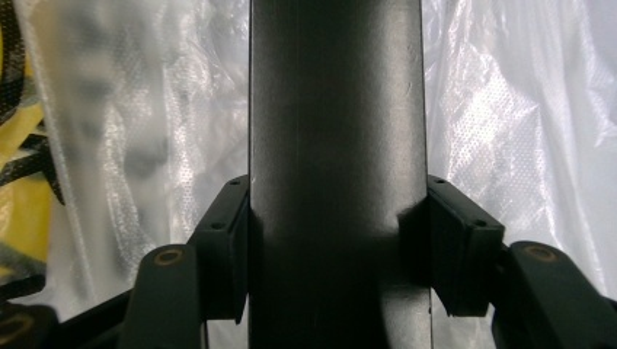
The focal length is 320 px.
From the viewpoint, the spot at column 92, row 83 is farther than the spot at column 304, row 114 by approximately 2.9 centimeters.
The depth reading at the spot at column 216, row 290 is 6.8 centimeters.
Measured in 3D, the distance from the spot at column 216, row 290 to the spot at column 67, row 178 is 7.7 centimeters.
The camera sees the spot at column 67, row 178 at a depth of 10.7 centimeters.
